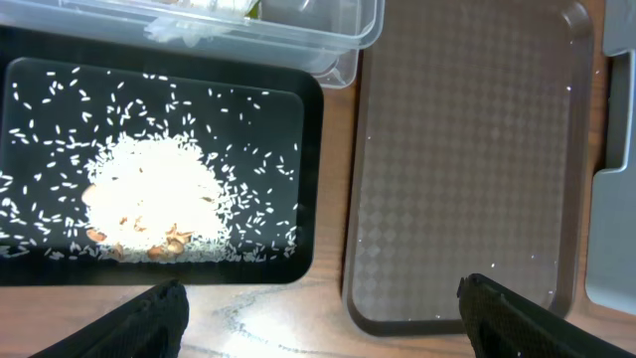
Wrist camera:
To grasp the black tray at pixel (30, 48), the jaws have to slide left.
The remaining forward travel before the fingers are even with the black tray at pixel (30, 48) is 20.2 cm.
